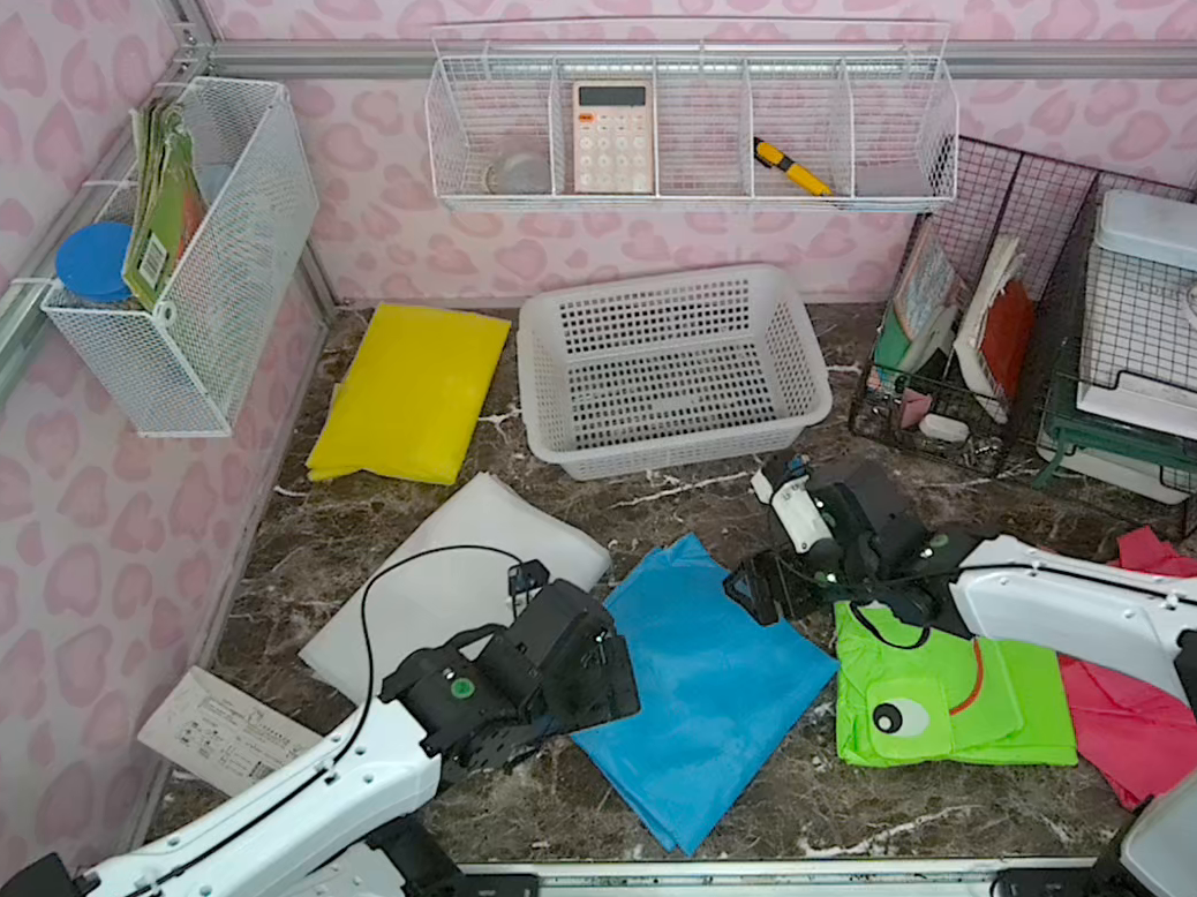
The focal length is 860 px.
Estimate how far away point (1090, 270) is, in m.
1.021
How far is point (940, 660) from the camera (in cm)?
87.6
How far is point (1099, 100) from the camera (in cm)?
104.1
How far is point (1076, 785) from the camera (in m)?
0.821
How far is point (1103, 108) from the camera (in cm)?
104.6
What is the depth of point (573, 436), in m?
1.084
